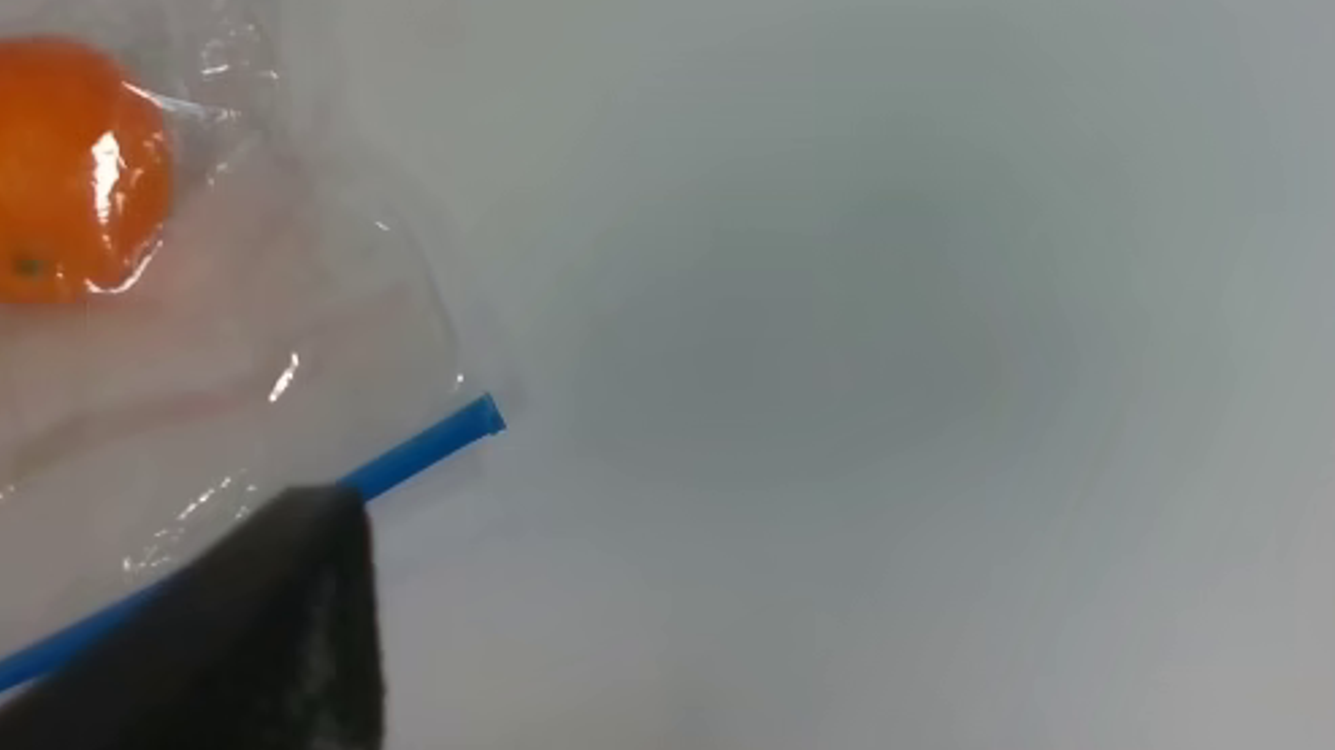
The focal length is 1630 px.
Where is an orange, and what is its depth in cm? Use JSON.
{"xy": [58, 147], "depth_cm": 46.7}
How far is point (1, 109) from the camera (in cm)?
46.0
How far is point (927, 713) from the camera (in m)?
0.37
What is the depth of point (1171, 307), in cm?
42.5
